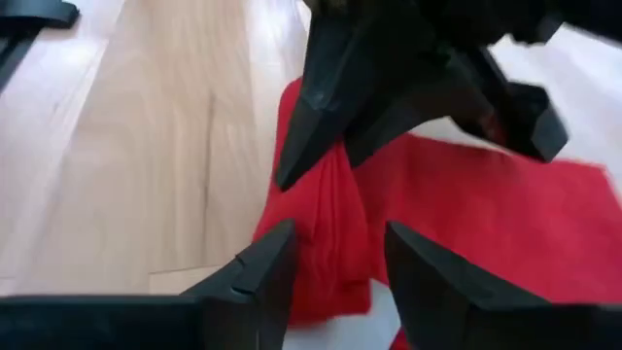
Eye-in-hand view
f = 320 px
<question>Need depth of the napkin at column 330, row 238 from the camera. I need it in millimetres. Return JSON.</question>
<answer>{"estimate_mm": 113}</answer>
<question>How far is the napkin at column 330, row 238 from the tool's pointing line, up or down, in the wrist camera image? I need it in millimetres. Return JSON. Count up as positive.</question>
<answer>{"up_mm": -5}</answer>
